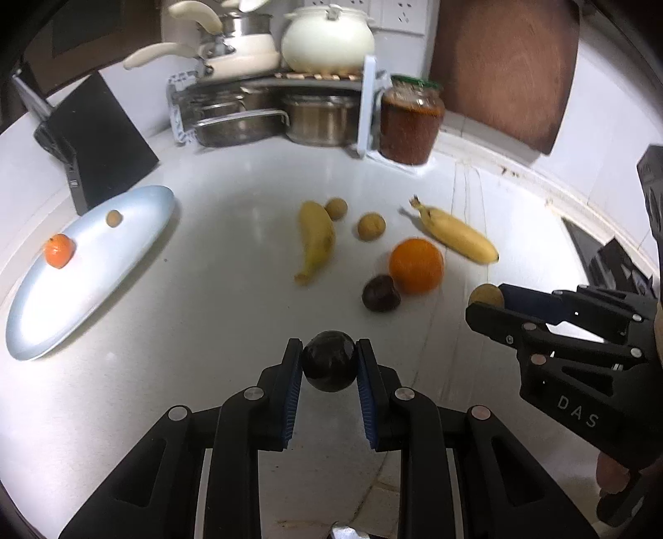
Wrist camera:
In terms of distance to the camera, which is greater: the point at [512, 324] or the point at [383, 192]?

the point at [383, 192]

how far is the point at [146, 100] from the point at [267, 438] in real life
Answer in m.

0.612m

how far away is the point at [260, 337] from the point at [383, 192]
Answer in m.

0.234m

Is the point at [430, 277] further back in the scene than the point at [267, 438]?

yes

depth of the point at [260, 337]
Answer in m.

0.173m

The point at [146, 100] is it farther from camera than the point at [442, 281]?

yes

